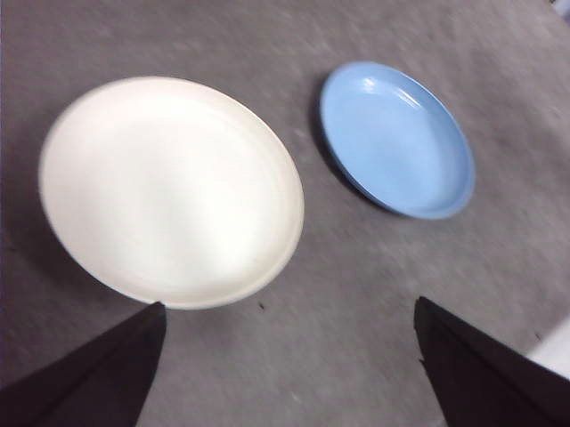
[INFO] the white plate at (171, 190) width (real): 204 millimeters.
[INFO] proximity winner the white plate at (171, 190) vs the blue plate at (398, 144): The white plate.
